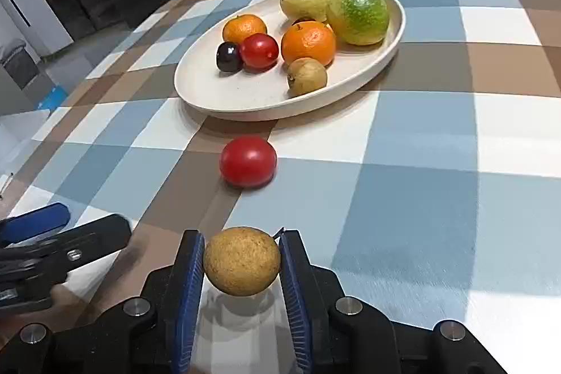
<question>When rendering a z-buffer whose values increase with distance from the camera, which has the larger value, the tomato at (247, 159) or the speckled tan fruit at (240, 256)?</question>
<answer>The tomato</answer>
<question>Would the tomato at (247, 159) have a smaller row number than the speckled tan fruit at (240, 256) in an image array where row 0 is the top?</question>
<answer>Yes</answer>
<question>If two balls were rolled at equal speed straight from the camera, one to the speckled tan fruit at (240, 256) and one to the tomato at (247, 159), which object would be hit later, the tomato at (247, 159) or the speckled tan fruit at (240, 256)?</question>
<answer>The tomato</answer>
